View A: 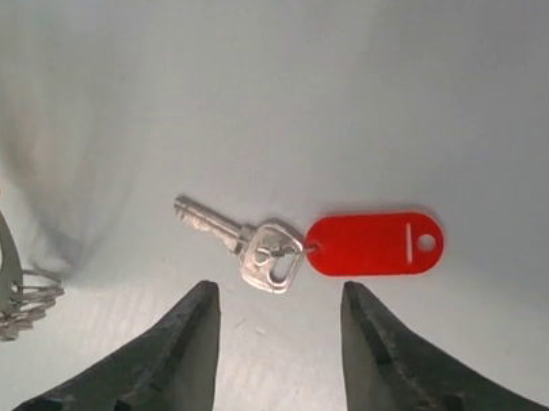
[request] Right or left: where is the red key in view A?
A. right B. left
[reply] A. right
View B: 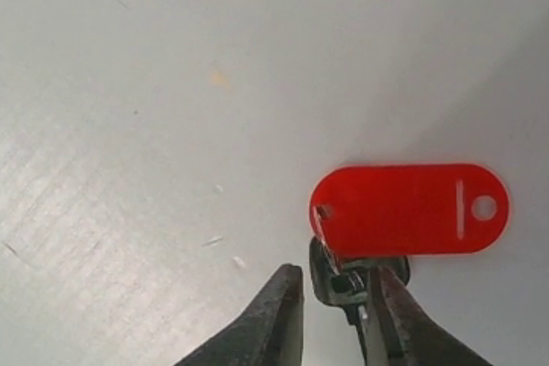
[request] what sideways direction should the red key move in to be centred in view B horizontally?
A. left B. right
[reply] A. left
